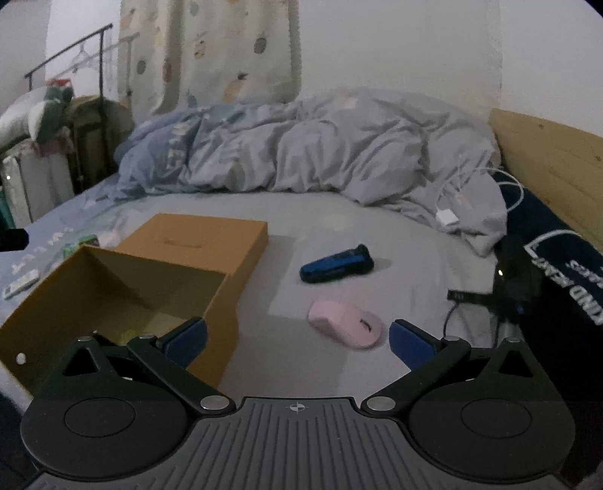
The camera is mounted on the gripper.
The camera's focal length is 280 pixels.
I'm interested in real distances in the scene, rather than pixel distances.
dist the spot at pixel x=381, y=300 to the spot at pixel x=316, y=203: 17 inches
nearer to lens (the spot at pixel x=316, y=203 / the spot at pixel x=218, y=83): the spot at pixel x=316, y=203
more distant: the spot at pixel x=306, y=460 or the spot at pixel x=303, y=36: the spot at pixel x=303, y=36
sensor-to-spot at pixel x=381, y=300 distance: 19 inches
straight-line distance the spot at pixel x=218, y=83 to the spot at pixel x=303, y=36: 19 inches
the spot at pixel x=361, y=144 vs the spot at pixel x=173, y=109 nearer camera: the spot at pixel x=361, y=144
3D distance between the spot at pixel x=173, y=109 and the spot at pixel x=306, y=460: 67 inches
